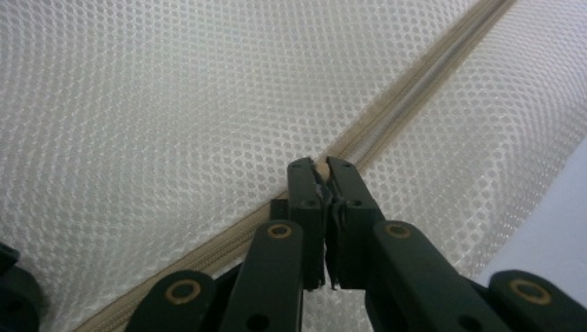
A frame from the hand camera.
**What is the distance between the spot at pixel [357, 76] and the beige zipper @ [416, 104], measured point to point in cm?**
3

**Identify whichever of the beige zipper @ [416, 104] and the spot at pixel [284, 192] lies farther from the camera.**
beige zipper @ [416, 104]

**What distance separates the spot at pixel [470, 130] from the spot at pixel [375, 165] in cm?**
5

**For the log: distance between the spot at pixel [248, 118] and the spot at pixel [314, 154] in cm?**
4

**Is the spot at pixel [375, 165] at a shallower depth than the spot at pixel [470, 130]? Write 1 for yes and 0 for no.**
1

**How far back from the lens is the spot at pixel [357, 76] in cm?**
14

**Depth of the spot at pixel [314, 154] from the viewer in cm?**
11

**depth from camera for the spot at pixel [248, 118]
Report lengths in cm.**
13

